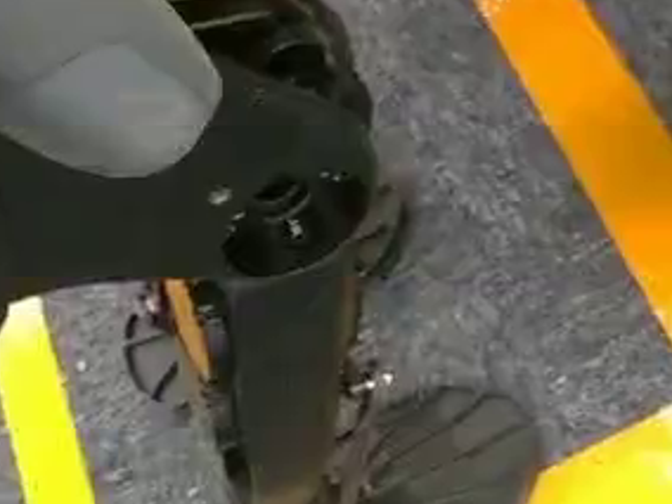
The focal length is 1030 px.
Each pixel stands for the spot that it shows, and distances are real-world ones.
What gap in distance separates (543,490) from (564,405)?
0.062 meters

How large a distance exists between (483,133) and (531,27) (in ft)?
0.318

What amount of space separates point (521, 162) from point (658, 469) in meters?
0.257

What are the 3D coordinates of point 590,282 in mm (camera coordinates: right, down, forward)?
(179, 24, 759)

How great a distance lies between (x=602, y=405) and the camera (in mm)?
720

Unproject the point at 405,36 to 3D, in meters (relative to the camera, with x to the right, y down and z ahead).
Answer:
(0.056, -0.180, 0.905)

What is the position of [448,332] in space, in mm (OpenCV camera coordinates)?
(82, 62, 782)

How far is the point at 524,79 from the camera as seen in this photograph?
84.6cm

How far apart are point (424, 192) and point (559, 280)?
0.134 metres

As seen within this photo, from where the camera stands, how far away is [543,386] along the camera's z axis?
29.10 inches

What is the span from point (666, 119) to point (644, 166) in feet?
0.129

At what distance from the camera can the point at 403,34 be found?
0.909 meters

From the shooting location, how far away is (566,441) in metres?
0.718

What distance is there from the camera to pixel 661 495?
682mm

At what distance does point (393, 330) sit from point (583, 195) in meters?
0.170

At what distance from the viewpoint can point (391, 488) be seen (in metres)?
0.731

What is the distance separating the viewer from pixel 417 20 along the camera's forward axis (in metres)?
0.909

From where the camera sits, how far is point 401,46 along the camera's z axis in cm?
90.6
